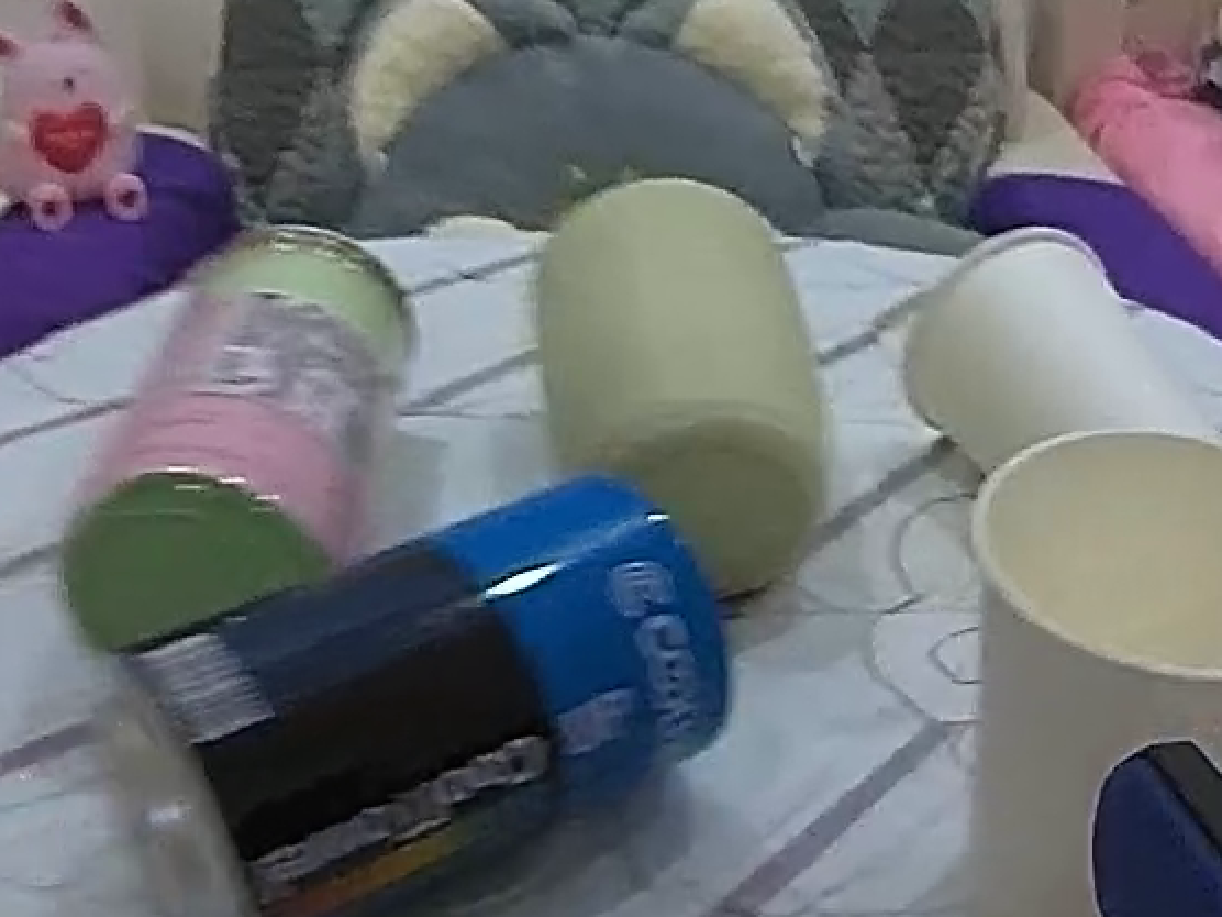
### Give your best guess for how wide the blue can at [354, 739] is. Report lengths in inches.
2.3 in

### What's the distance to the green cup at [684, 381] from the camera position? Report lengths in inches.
12.7 in

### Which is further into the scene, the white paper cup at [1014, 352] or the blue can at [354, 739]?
the white paper cup

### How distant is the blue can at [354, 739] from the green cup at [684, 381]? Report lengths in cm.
13.7 cm

